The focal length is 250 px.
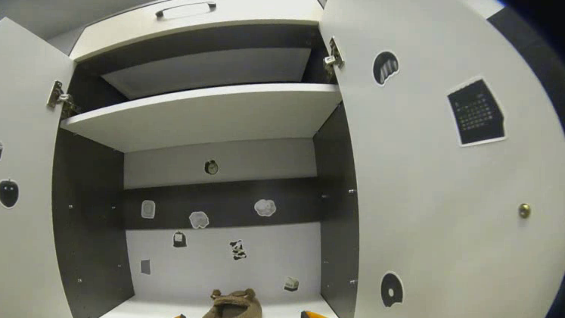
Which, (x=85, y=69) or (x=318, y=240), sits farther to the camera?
(x=318, y=240)

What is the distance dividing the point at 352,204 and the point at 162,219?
0.46m

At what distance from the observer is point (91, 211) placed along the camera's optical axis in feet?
1.27

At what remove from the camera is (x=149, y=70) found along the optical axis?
493 millimetres

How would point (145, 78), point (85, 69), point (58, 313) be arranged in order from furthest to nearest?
1. point (145, 78)
2. point (85, 69)
3. point (58, 313)

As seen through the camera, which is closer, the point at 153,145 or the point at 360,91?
the point at 360,91

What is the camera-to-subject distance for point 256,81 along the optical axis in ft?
2.13

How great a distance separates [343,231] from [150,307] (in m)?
0.50

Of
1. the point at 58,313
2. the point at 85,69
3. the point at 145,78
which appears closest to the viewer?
the point at 58,313

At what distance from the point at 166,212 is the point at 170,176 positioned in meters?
0.11

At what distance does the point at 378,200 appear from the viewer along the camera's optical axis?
0.26 metres

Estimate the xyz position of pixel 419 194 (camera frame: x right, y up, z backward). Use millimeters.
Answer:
(121, -28, -185)

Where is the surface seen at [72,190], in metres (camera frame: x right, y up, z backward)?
(-0.399, -0.048, -0.334)

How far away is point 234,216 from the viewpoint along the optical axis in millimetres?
573

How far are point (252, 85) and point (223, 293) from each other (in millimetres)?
550

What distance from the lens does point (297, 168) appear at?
621mm

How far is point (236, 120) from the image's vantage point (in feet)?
1.57

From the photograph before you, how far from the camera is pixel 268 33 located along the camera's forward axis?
438mm

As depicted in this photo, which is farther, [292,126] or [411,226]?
[292,126]

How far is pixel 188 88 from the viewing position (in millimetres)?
635

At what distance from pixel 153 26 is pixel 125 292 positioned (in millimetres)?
723

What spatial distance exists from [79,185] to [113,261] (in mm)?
237

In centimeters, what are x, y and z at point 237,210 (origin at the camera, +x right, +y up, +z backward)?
(-11.1, -14.5, -57.7)
